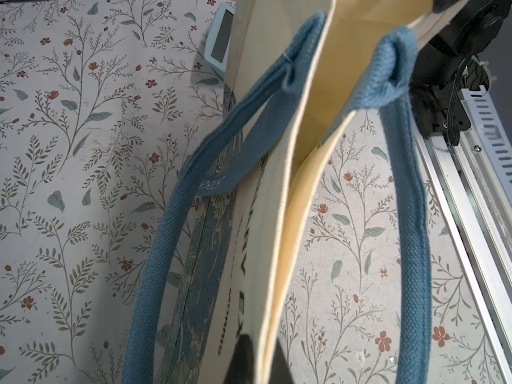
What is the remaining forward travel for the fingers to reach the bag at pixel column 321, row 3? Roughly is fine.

Approximately 0.05 meters

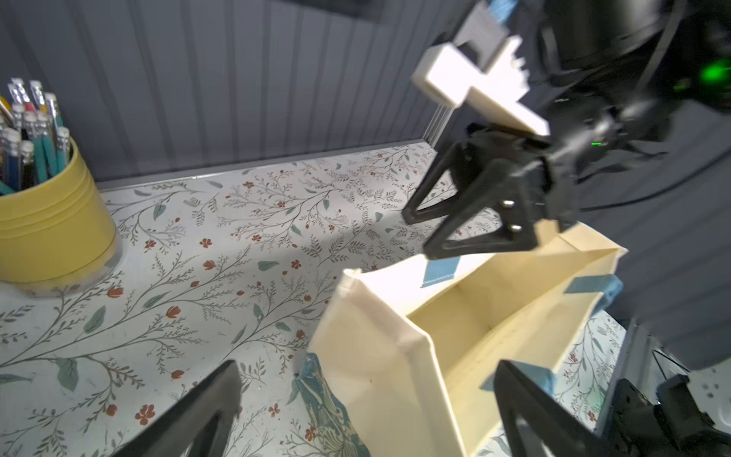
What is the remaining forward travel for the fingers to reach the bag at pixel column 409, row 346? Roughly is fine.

Approximately 0.05 meters

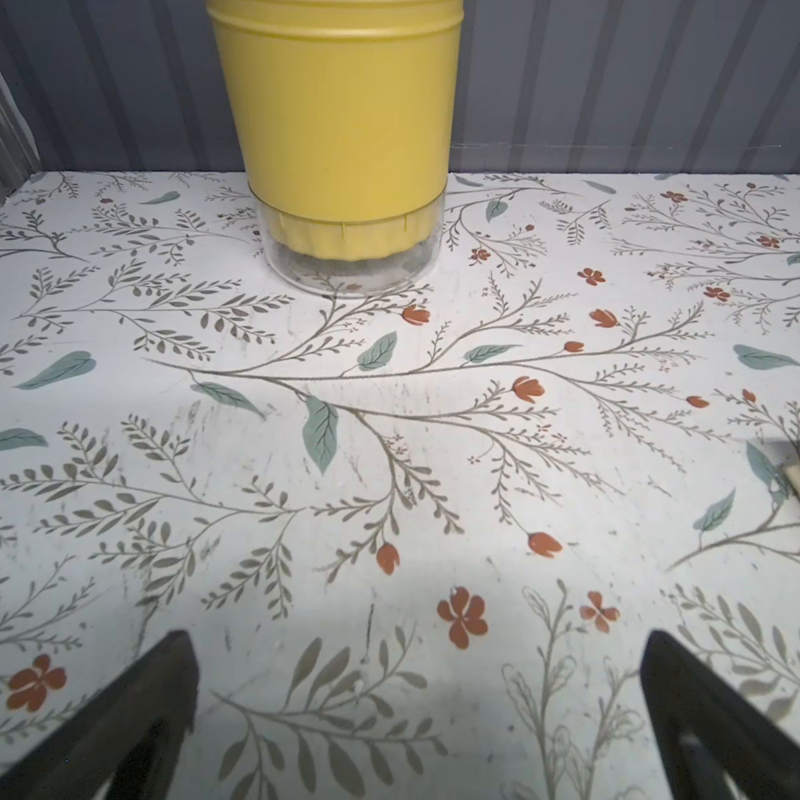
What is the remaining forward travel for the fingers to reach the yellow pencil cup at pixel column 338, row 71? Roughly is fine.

Approximately 0.14 meters

